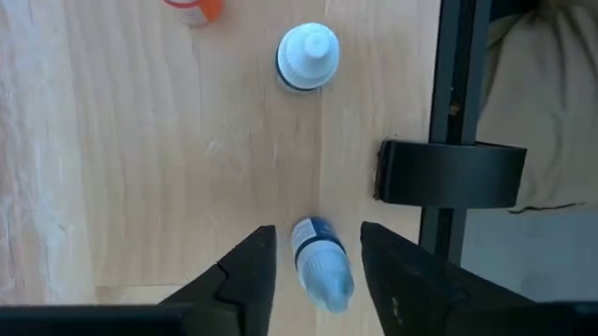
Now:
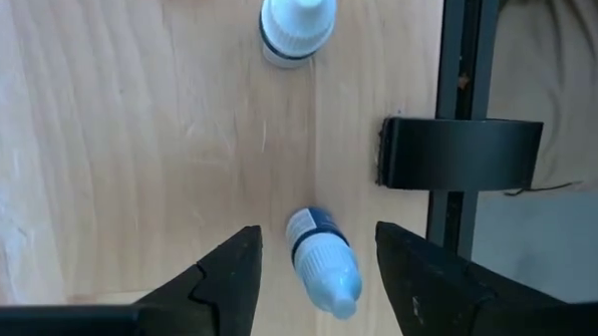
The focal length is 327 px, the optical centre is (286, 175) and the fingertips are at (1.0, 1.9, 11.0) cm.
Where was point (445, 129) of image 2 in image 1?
[436, 153]
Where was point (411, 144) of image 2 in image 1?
[405, 165]
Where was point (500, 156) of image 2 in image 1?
[485, 179]
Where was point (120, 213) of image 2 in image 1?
[146, 214]
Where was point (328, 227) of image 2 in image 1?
[327, 235]
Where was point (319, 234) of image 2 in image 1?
[319, 241]
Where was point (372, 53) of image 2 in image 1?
[373, 83]
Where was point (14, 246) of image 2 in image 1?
[54, 240]
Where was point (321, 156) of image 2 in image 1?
[325, 172]
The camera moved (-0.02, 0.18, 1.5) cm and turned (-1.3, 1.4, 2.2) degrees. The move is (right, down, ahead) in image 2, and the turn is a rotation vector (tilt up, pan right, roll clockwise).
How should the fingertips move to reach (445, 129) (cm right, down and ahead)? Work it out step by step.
Match in image 1: (436, 153)
Lens distortion: small
Corrected for the turn = (436, 153) rotated by (1.3, -1.4, -2.2) degrees = (426, 140)
Parallax in x = 426 - 445 = -19 px
Pixels from centre = 426 - 286 = 140 px
Depth = (focal length · move right - pixels from centre · move ahead) / parallax = (327 · (-0.02) - 140 · 1.5) / (-19) = (-6.54 - 210) / (-19) = -216.54 / (-19) = 11.4 cm
Right of the camera = (x - centre x) · depth / focal length = (445 - 286) · 11.4 / 327 = 5.5 cm
Down from the camera = (y - centre y) · depth / focal length = (129 - 175) · 11.4 / 327 = -1.6 cm
Offset = (right, down, depth) - fingertips = (5.5, -1.6, 11.4) - (1.0, 1.9, 11.0) = (4.5, -3.5, 0.4) cm
Is that point where the fingertips would close? no
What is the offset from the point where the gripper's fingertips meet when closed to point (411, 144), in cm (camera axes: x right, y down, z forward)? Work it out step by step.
Match in image 1: (405, 165)
Lens distortion: small
Corrected for the turn = (405, 165) rotated by (1.3, -1.4, -2.2) degrees = (396, 153)
Parallax in x = 396 - 411 = -15 px
Pixels from centre = 396 - 286 = 110 px
Depth = (focal length · move right - pixels from centre · move ahead) / parallax = (327 · (-0.02) - 110 · 1.5) / (-15) = (-6.54 - 165) / (-15) = -171.54 / (-15) = 11.4 cm
Right of the camera = (x - centre x) · depth / focal length = (411 - 286) · 11.4 / 327 = 4.4 cm
Down from the camera = (y - centre y) · depth / focal length = (144 - 175) · 11.4 / 327 = -1.1 cm
Offset = (right, down, depth) - fingertips = (4.4, -1.1, 11.4) - (1.0, 1.9, 11.0) = (3.4, -3.0, 0.4) cm
Is that point where the fingertips would close? no
